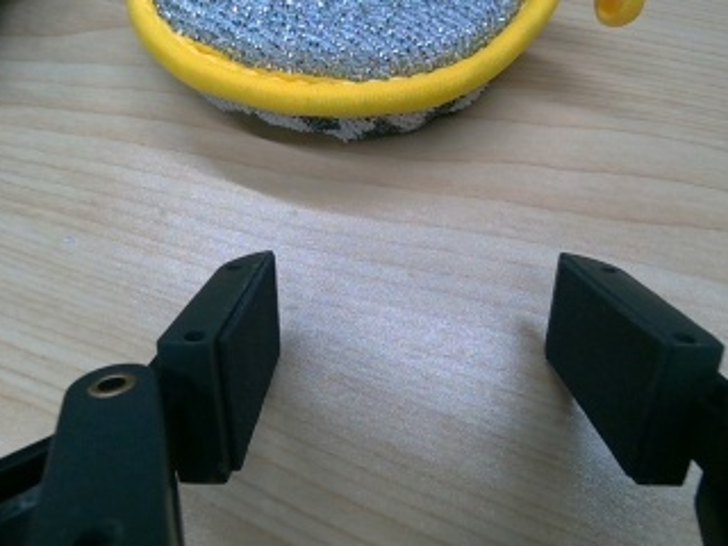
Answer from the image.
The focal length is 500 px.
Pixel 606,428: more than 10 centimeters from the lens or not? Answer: no
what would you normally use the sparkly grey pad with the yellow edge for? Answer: scrubbing dishes or surfaces
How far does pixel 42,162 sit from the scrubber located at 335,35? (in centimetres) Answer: 8.6
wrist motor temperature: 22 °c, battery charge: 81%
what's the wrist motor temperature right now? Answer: the wrist motor is at 22 °c.
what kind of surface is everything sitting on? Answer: it's a light surface with a wood grain look.
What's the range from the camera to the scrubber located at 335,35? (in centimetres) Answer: 11.3
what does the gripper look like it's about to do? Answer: probably pick up the silvery pad
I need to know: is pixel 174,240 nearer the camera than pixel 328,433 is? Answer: no
